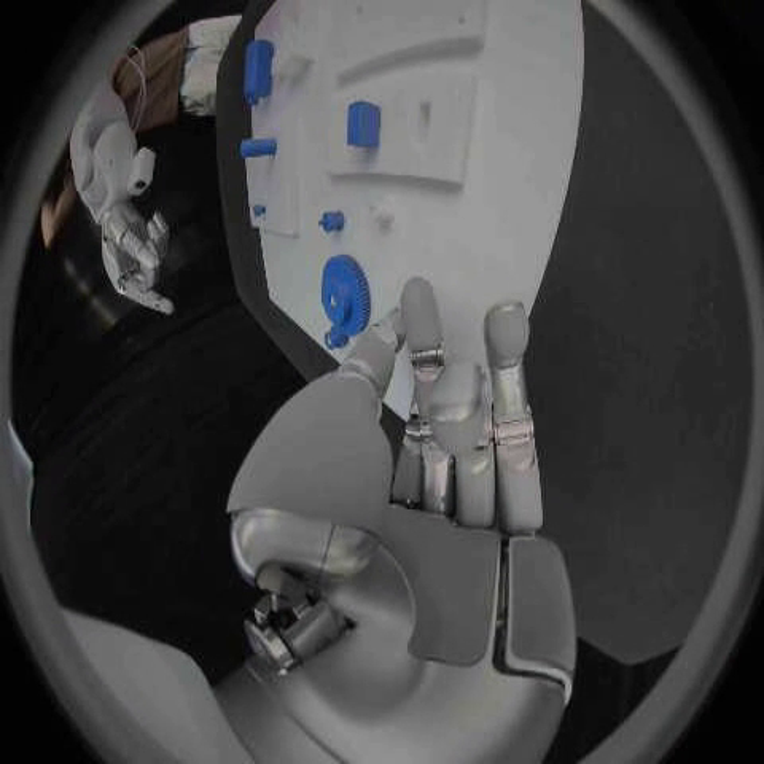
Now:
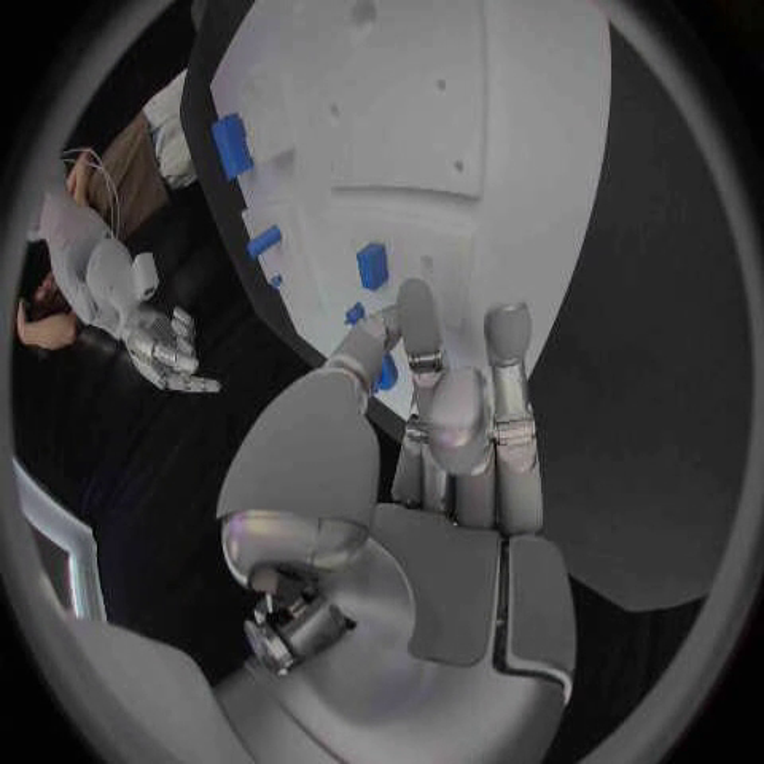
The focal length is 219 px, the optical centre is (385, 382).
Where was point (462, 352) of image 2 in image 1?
[456, 238]
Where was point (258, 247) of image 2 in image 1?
[250, 147]
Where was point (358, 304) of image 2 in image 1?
[339, 213]
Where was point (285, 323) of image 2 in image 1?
[260, 293]
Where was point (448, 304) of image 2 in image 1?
[442, 154]
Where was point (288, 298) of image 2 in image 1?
[267, 247]
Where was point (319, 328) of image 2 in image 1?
[291, 279]
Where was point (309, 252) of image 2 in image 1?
[299, 168]
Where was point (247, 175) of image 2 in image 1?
[261, 106]
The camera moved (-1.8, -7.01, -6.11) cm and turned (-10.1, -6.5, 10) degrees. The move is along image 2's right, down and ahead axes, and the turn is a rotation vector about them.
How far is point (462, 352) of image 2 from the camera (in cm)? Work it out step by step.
Match in image 1: (456, 238)
Lens distortion: too large to triangulate
Depth by eye ≈ 15.0 cm
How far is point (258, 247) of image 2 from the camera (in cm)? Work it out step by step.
Match in image 1: (250, 147)
Lens distortion: too large to triangulate
Depth by eye ≈ 18.4 cm
